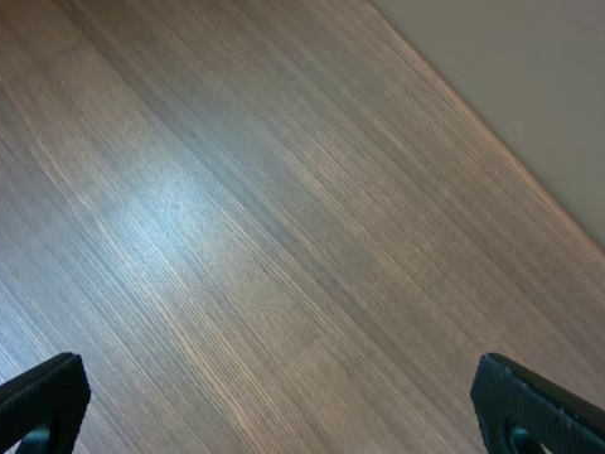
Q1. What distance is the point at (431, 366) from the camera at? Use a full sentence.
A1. The range from the camera to the point at (431, 366) is 36.9 centimeters.

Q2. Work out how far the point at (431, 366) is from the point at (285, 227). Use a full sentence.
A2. The point at (431, 366) and the point at (285, 227) sit about 18.1 centimeters from each other.

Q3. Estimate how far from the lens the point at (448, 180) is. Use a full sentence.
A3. The estimated depth of the point at (448, 180) from the camera is 42.4 centimeters.

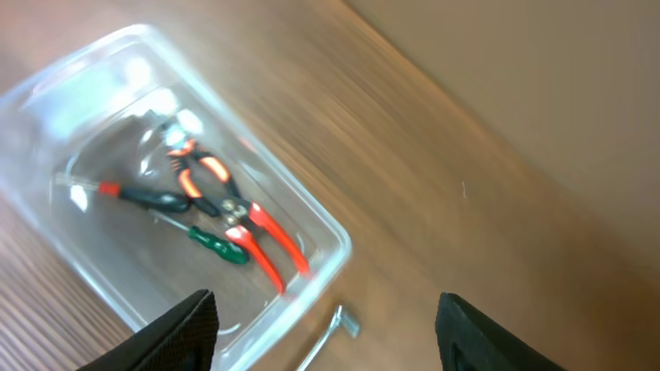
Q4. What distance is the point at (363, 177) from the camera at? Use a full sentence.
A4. The range from the camera to the point at (363, 177) is 44.5 centimeters.

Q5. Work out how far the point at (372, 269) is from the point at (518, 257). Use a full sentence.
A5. The point at (372, 269) and the point at (518, 257) sit about 21.8 centimeters from each other.

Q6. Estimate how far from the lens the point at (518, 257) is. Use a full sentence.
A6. The estimated depth of the point at (518, 257) from the camera is 46.8 centimeters.

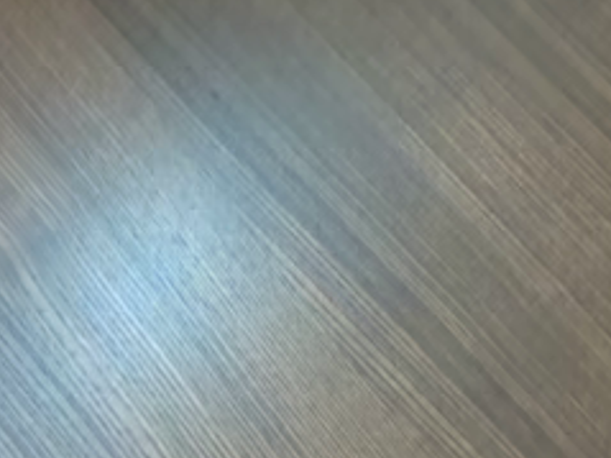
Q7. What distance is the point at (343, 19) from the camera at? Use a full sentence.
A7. The range from the camera to the point at (343, 19) is 42.8 centimeters.

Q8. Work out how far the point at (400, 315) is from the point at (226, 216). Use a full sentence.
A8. The point at (400, 315) and the point at (226, 216) sit about 9.3 centimeters from each other.

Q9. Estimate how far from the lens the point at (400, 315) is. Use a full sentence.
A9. The estimated depth of the point at (400, 315) from the camera is 37.6 centimeters.

